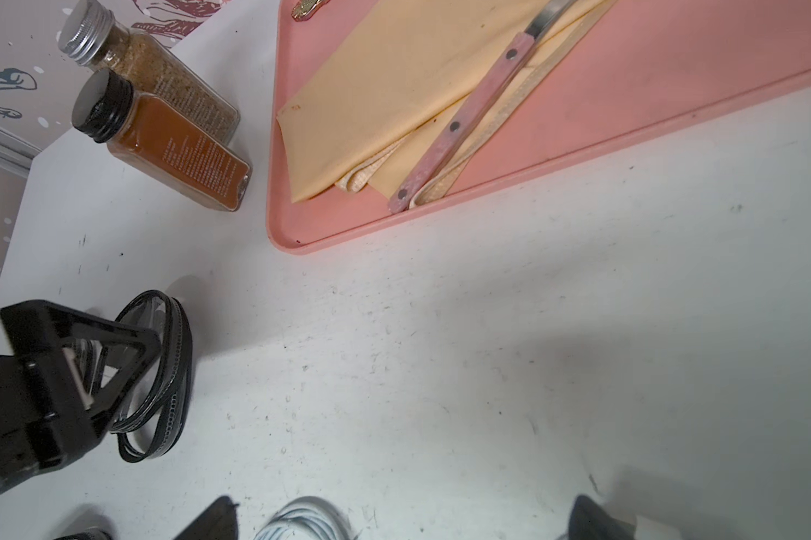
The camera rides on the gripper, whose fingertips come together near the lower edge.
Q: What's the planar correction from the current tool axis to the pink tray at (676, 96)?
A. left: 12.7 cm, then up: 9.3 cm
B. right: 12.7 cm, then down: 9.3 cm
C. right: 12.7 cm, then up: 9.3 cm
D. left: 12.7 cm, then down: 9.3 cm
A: C. right: 12.7 cm, then up: 9.3 cm
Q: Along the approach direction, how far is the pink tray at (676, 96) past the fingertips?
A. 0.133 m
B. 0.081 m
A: A. 0.133 m
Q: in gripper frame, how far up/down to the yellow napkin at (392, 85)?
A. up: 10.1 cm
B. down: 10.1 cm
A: A. up: 10.1 cm
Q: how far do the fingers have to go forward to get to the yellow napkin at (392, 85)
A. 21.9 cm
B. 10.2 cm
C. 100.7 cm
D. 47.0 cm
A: A. 21.9 cm
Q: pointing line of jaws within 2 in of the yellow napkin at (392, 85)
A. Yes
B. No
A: B. No
